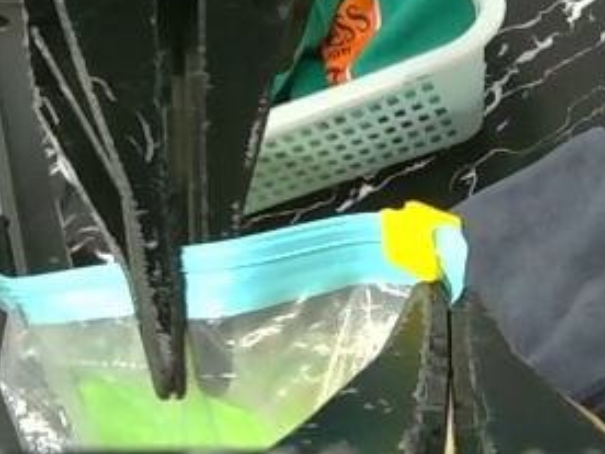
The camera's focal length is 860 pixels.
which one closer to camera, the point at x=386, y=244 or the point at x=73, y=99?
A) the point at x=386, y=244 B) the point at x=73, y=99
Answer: A
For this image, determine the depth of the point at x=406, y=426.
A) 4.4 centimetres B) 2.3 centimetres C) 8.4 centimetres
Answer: C
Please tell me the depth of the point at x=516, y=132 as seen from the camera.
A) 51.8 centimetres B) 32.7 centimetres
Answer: A
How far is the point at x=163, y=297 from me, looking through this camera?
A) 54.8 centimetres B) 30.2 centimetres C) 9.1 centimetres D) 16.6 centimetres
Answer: D
